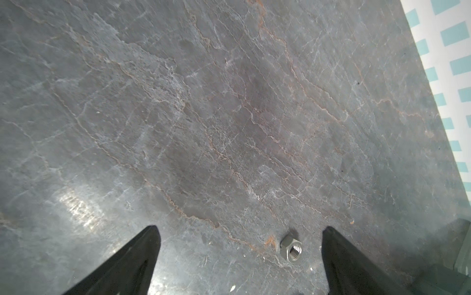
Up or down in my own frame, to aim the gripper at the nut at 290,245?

down

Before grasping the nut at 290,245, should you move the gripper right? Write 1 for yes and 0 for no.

1

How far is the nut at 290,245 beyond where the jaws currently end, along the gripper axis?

5.5 centimetres

